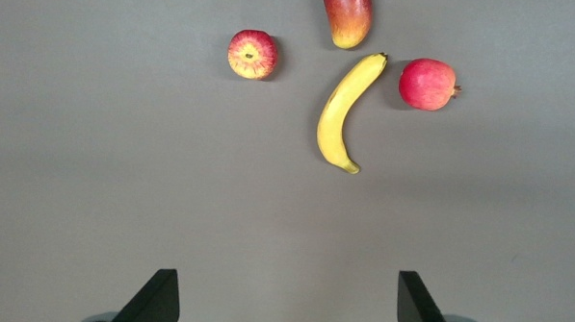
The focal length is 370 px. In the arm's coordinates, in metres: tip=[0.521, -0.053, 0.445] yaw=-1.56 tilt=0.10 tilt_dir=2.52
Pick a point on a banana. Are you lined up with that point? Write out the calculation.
Banana: pixel (362, 75)
Going straight down, the gripper lands at: (320, 143)
Error right in the image ≈ 0.063 m
Error up in the image ≈ 0.102 m
Image right, in the arm's axes = (cos(yaw), sin(yaw)) = (cos(-1.56), sin(-1.56)) = (0.011, -1.000)
Image up, in the arm's axes = (-sin(yaw), cos(yaw)) = (1.000, 0.011)
Move = error right × image right + error up × image up = 0.063 × (0.011, -1.000) + 0.102 × (1.000, 0.011) = (0.103, -0.062) m
Target = tip + move = (0.521, -0.053) + (0.103, -0.062) = (0.624, -0.115) m
Distance to move = √(0.103² + (-0.062)²) = 0.120 m
Lined up (within 0.02 m)? 0.120 ≥ 0.02, so no
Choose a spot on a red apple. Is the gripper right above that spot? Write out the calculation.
Red apple: pixel (251, 53)
Going straight down, the gripper lands at: (320, 143)
Error right in the image ≈ -0.094 m
Error up in the image ≈ 0.136 m
Image right, in the arm's axes = (cos(yaw), sin(yaw)) = (cos(-1.56), sin(-1.56)) = (0.011, -1.000)
Image up, in the arm's axes = (-sin(yaw), cos(yaw)) = (1.000, 0.011)
Move = error right × image right + error up × image up = -0.094 × (0.011, -1.000) + 0.136 × (1.000, 0.011) = (0.135, 0.095) m
Target = tip + move = (0.521, -0.053) + (0.135, 0.095) = (0.656, 0.042) m
Distance to move = √(0.135² + 0.095²) = 0.165 m
Lined up (within 0.02 m)? 0.165 ≥ 0.02, so no
